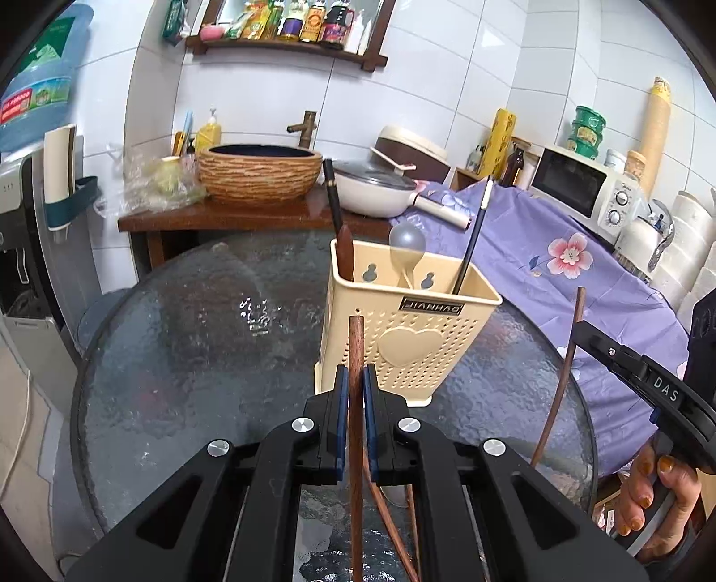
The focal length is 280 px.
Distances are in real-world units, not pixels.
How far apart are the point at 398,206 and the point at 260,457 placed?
0.774m

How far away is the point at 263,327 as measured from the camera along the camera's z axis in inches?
13.61

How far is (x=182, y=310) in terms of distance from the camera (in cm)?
32.9

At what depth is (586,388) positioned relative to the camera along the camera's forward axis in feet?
1.636

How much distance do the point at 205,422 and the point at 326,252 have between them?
414 millimetres

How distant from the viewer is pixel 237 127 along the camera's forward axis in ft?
2.693

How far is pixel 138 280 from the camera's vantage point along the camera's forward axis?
672 mm

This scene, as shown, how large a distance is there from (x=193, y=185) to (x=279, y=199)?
0.835 feet

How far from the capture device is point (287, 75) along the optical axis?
29.40 inches

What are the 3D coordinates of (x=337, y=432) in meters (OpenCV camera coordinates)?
(-0.006, 0.041, 0.079)

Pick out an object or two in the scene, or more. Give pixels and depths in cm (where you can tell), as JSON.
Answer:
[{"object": "utensil holder", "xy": [403, 323], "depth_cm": 20.7}, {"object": "brown chopstick", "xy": [357, 358], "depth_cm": 12.0}, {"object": "glass table", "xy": [188, 314]}]

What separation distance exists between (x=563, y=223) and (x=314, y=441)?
0.994 meters

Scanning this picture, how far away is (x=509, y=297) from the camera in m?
0.682

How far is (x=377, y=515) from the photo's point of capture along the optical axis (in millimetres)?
186

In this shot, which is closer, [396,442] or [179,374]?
[396,442]

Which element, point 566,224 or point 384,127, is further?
point 384,127

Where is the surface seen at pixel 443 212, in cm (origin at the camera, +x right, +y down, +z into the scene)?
(25.0, -25.9, 74.7)

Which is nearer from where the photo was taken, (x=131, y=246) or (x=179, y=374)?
(x=179, y=374)
